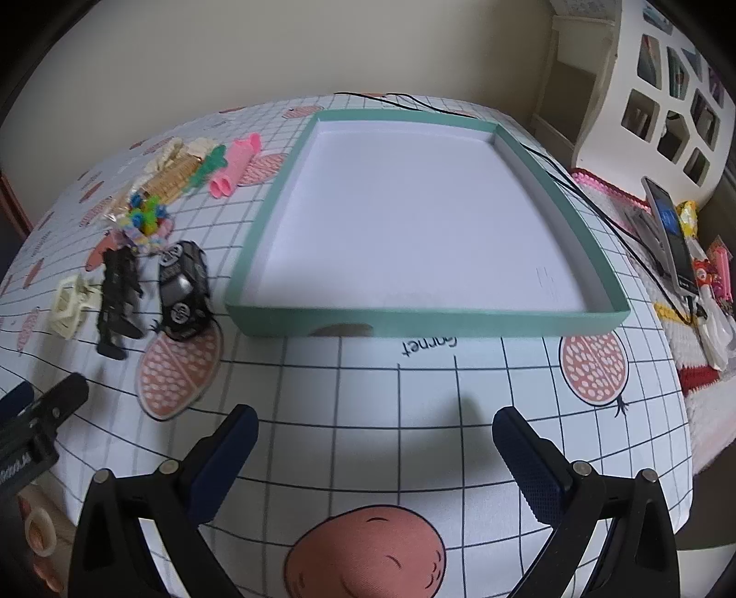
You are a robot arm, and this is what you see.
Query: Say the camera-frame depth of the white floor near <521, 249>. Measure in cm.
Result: Roughly 18.1 centimetres
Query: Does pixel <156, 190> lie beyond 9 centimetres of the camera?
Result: Yes
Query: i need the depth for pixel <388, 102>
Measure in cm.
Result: Roughly 37.8 centimetres
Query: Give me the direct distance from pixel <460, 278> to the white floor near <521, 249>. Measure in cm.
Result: Roughly 6.4 centimetres
